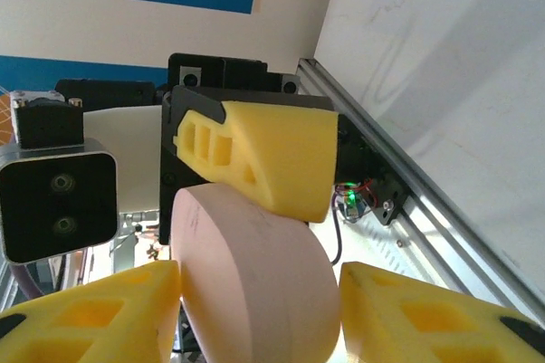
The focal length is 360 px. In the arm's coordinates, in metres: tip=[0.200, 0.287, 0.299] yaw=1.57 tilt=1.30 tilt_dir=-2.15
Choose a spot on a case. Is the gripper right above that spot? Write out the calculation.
Case: pixel (257, 284)
Going straight down, the gripper lands at: (260, 275)
Offset right in the picture ≈ 0.023 m
Offset up in the picture ≈ 0.004 m
Picture right, in the arm's axes = (cos(yaw), sin(yaw)) = (cos(1.57), sin(1.57)) = (0.001, 1.000)
Picture up, in the arm's axes = (-sin(yaw), cos(yaw)) = (-1.000, 0.001)
Move = offset right · picture right + offset up · picture up = 0.023 · (0.001, 1.000) + 0.004 · (-1.000, 0.001) = (-0.004, 0.023) m
New position = tip + move = (0.200, 0.287) + (-0.004, 0.023) = (0.196, 0.310) m
Distance to move = √((-0.004)² + 0.023²) = 0.023 m
Lined up (within 0.02 m)? 0.023 ≥ 0.02, so no
